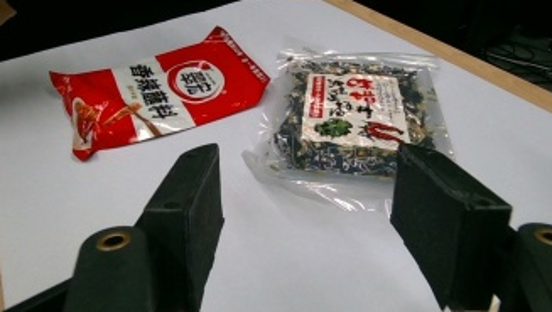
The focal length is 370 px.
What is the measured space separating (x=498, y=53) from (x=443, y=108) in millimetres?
1729

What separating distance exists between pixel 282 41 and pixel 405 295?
1.220 ft

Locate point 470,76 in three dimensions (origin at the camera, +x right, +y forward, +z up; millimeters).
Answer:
(232, 434, 95)

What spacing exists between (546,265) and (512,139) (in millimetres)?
353

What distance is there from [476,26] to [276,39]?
4.541ft

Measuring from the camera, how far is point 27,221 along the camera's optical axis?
0.294 meters

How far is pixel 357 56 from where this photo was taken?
44.5cm

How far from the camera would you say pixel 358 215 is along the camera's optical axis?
29.5cm

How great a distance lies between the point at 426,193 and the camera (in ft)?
0.271

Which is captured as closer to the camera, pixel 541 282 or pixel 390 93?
pixel 541 282

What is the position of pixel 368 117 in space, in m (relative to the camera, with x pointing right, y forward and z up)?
(0.090, 0.355, 0.038)

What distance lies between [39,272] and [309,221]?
0.200 metres

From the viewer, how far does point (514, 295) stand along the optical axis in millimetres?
65

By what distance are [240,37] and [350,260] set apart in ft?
1.187

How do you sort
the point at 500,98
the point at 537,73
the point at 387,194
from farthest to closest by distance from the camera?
the point at 537,73
the point at 500,98
the point at 387,194

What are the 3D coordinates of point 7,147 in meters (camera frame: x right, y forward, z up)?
(-0.263, 0.357, 0.008)

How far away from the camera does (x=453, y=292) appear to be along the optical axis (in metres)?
0.074

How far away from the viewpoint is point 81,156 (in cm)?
33.9

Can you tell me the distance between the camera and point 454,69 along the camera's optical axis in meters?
0.445

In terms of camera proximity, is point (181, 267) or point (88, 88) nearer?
point (181, 267)

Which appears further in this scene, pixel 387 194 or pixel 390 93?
pixel 390 93

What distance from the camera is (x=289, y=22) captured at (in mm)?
549

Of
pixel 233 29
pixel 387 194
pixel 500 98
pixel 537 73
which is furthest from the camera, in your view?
pixel 537 73
